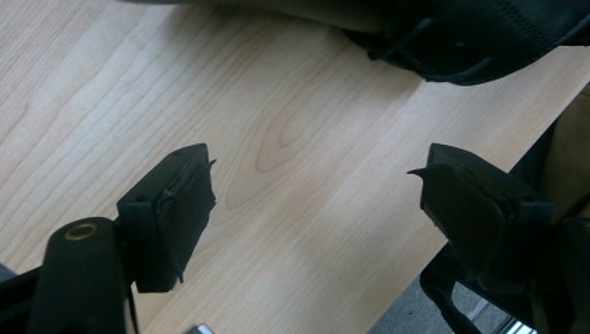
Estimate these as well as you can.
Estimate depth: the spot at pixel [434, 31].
The depth is 0.125 metres.
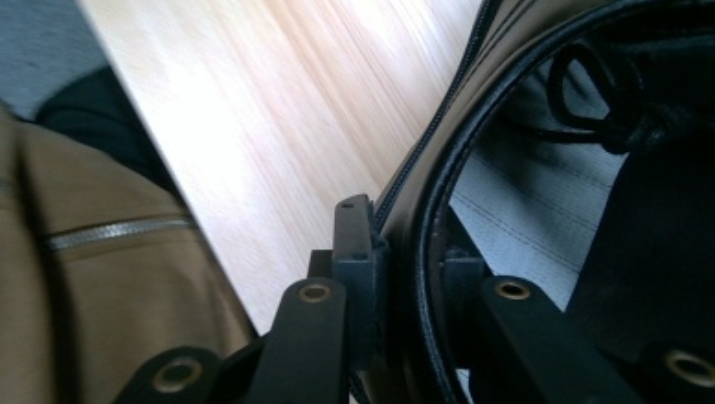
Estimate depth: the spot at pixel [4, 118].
The depth is 0.204 metres.
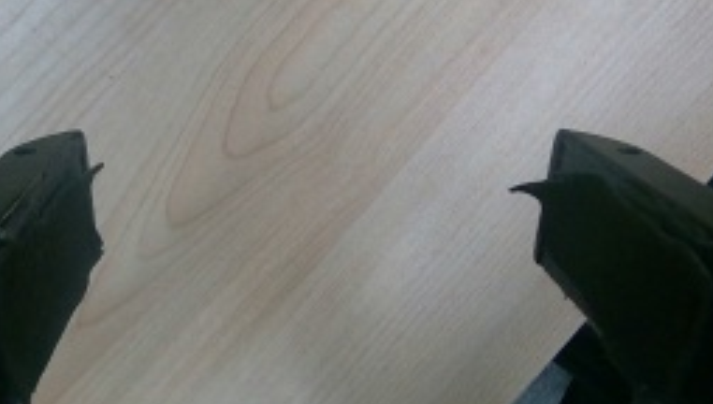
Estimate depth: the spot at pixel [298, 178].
The depth is 0.205 metres.
